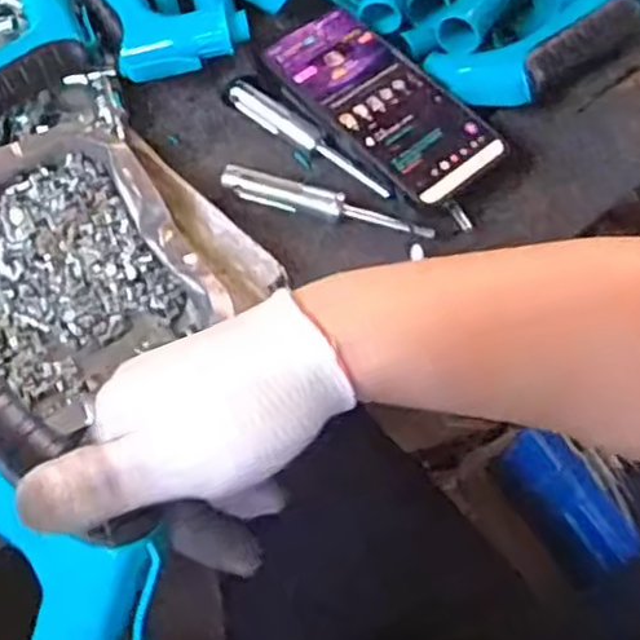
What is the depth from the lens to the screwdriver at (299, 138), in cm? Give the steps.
Opposite edges: (229, 87), (392, 196)
Actual size across the line of sight ~ 12.7 cm
Size in the image = sqrt((392 - 229)**2 + (196 - 87)**2) = 196 px
Focal length ~ 840 px
Distance = focal length * actual size / size in the image = 840 * 12.7 / 196 = 54.4 cm
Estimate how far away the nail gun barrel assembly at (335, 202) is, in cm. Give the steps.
Opposite edges: (220, 178), (435, 233)
Actual size across the line of sight ~ 13.5 cm
Size in the image = sqrt((435 - 220)**2 + (233 - 178)**2) = 222 px
Distance = focal length * actual size / size in the image = 840 * 13.5 / 222 = 51.1 cm
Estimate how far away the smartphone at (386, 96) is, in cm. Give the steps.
Opposite edges: (287, 33), (473, 183)
Actual size across the line of sight ~ 15.5 cm
Size in the image = sqrt((473 - 287)**2 + (183 - 33)**2) = 239 px
Distance = focal length * actual size / size in the image = 840 * 15.5 / 239 = 54.5 cm
